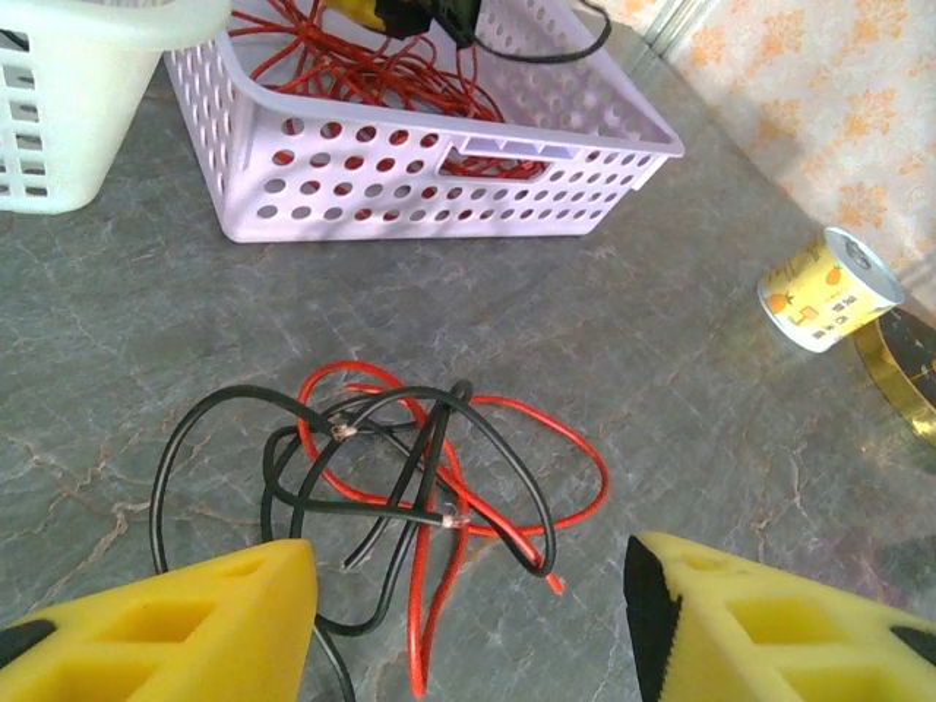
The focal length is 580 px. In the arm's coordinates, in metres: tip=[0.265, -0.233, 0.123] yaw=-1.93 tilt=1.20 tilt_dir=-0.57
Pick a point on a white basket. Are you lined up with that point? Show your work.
White basket: at (359, 183)
Going straight down, the gripper lands at: (298, 684)
Offset right in the image: about -0.019 m, ignoring height (the point only appears right of the landing spot because of the viewpoint)
Offset up in the image: about 0.180 m
Image right, in the arm's axes = (cos(yaw), sin(yaw)) = (cos(-1.93), sin(-1.93)) = (-0.352, -0.936)
Image up, in the arm's axes = (-sin(yaw), cos(yaw)) = (0.936, -0.352)
Move = offset right * image right + offset up * image up = -0.019 * (-0.352, -0.936) + 0.180 * (0.936, -0.352) = (0.175, -0.046) m
New position = tip + move = (0.265, -0.233) + (0.175, -0.046) = (0.440, -0.279) m
Distance to move = sqrt(0.175^2 + (-0.046)^2) = 0.181 m
Lined up (within 0.02 m)? 0.181 >= 0.02, so no
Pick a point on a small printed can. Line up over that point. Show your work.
Small printed can: at (829, 288)
Going straight down, the gripper lands at: (298, 684)
Offset right in the image: about 0.316 m
Offset up in the image: about 0.263 m
Image right, in the arm's axes = (cos(yaw), sin(yaw)) = (cos(-1.93), sin(-1.93)) = (-0.352, -0.936)
Image up, in the arm's axes = (-sin(yaw), cos(yaw)) = (0.936, -0.352)
Move = offset right * image right + offset up * image up = 0.316 * (-0.352, -0.936) + 0.263 * (0.936, -0.352) = (0.135, -0.388) m
New position = tip + move = (0.265, -0.233) + (0.135, -0.388) = (0.400, -0.621) m
Distance to move = sqrt(0.135^2 + (-0.388)^2) = 0.411 m
Lined up before moving (within 0.02 m)? 0.411 >= 0.02, so no
